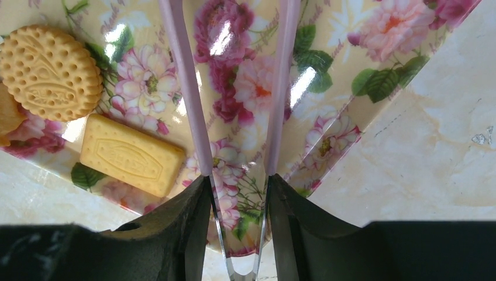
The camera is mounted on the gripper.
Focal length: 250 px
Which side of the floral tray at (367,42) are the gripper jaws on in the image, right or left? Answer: left
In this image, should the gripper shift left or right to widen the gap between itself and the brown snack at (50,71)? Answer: right
